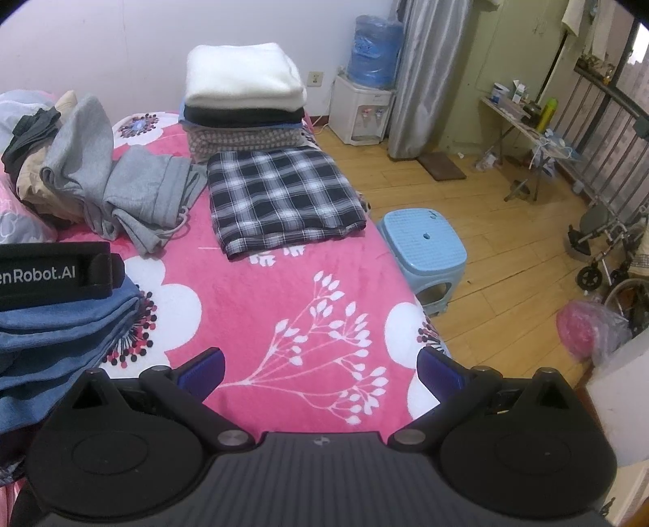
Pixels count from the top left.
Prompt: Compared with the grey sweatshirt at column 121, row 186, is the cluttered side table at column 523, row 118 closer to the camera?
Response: No

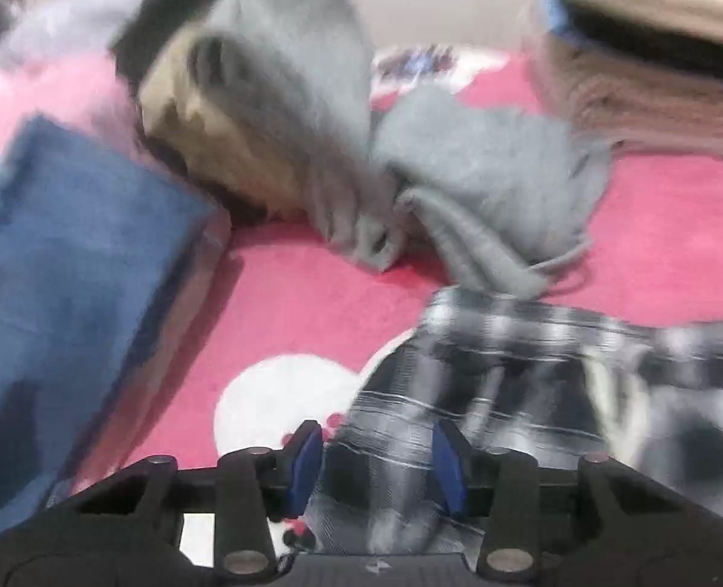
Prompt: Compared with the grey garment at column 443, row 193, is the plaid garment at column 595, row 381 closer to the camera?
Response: Yes

